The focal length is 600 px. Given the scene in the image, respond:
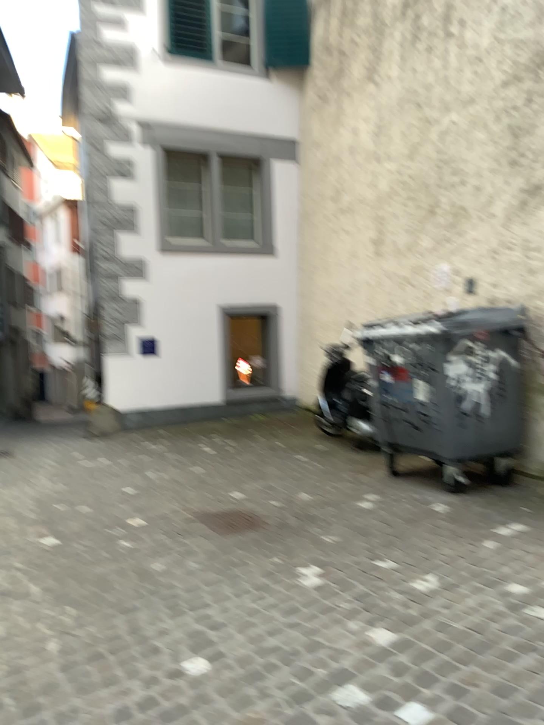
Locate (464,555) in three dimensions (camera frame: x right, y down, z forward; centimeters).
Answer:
(105, 109, 325)

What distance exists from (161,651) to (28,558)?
1.52 metres

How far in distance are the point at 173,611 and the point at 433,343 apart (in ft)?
8.46

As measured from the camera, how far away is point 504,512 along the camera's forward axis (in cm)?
391

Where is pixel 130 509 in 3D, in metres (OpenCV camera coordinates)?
(-1.07, 1.18, 4.56)

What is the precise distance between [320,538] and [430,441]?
128cm

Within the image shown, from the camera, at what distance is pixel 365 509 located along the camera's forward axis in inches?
167

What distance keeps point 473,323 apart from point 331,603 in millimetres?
2352

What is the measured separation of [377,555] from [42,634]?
177 centimetres

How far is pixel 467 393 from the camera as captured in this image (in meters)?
4.28

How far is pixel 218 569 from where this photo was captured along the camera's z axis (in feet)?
11.1

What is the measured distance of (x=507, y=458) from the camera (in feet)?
14.2

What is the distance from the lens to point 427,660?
2.29m

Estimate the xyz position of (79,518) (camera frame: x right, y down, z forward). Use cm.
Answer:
(-139, 119, 436)

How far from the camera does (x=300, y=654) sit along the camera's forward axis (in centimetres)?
240

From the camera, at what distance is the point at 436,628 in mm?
2506

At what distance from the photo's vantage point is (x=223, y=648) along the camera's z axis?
2525 mm
